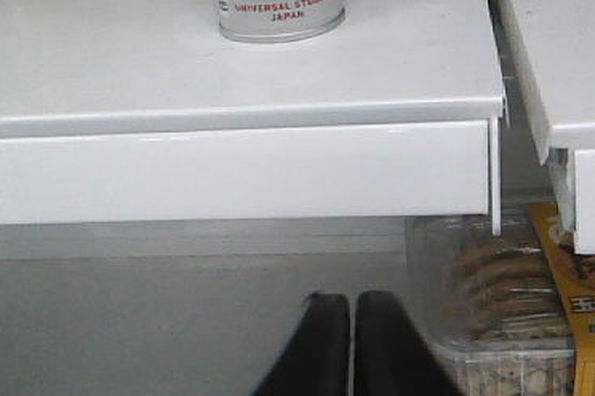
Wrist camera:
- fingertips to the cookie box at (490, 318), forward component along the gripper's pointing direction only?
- 30.3 cm.
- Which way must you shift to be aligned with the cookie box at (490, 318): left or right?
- Right.
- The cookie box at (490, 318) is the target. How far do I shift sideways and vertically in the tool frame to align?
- 8.8 cm right; 19.0 cm down.
